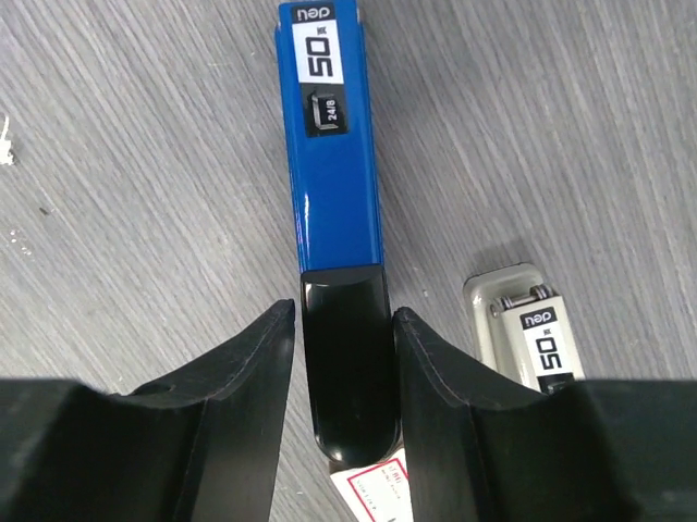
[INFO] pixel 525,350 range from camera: 155 millimeters
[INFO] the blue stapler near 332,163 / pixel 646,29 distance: 136 millimeters
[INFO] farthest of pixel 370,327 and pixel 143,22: Pixel 143,22
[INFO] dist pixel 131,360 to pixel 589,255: 209 millimeters
